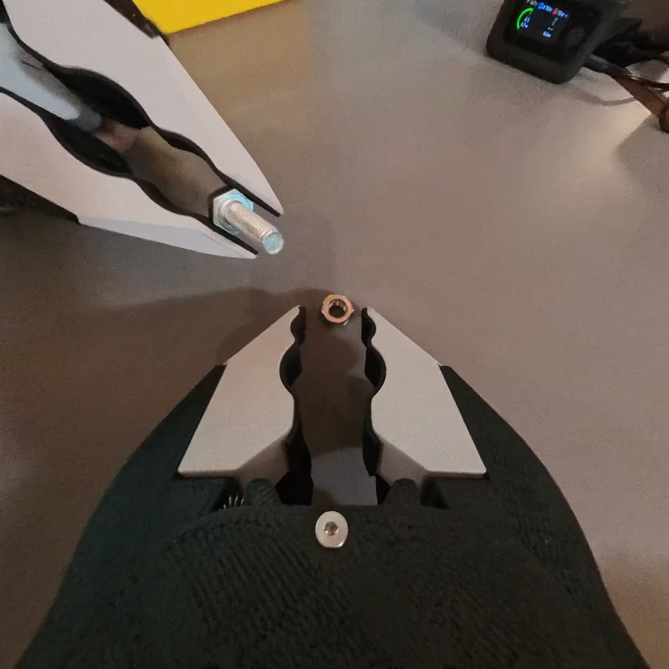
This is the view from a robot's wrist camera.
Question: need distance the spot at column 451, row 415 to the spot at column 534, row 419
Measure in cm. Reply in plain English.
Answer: In the real scene, the spot at column 451, row 415 and the spot at column 534, row 419 are separated by 10.3 cm, point to point.

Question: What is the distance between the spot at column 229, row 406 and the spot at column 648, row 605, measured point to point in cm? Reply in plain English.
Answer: Measured in 3D, the distance from the spot at column 229, row 406 to the spot at column 648, row 605 is 20.1 cm.

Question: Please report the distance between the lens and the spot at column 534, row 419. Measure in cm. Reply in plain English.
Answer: Along the camera's viewing axis, the spot at column 534, row 419 is 14.6 cm out.

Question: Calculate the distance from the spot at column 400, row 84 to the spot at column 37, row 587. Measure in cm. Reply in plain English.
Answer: The distance of the spot at column 400, row 84 from the spot at column 37, row 587 is about 35.8 cm.

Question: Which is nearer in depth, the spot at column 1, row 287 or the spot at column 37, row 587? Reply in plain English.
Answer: Out of the spot at column 1, row 287 and the spot at column 37, row 587, closest to the camera is the spot at column 37, row 587.

